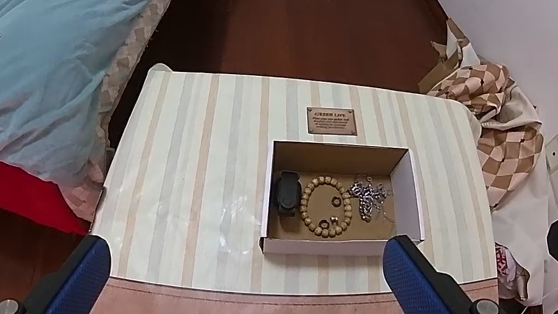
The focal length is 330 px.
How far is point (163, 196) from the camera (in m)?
0.435
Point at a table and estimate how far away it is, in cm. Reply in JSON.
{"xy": [189, 163], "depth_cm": 46.2}
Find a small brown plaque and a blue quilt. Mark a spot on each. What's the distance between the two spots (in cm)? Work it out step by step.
Small brown plaque: at (333, 120), depth ≈ 49.3 cm
Blue quilt: at (26, 17), depth ≈ 43.3 cm
Difference across the image ≈ 52.2 cm
Depth difference = 49.3 - 43.3 = 6.0 cm
Straight-line distance = sqrt(difference across the image^2 + depth difference^2) = sqrt(52.2^2 + 6.0^2) = 52.5 cm
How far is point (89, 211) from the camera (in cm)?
55.8
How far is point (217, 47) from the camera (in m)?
1.257
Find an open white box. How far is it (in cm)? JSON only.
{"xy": [343, 247], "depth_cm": 34.4}
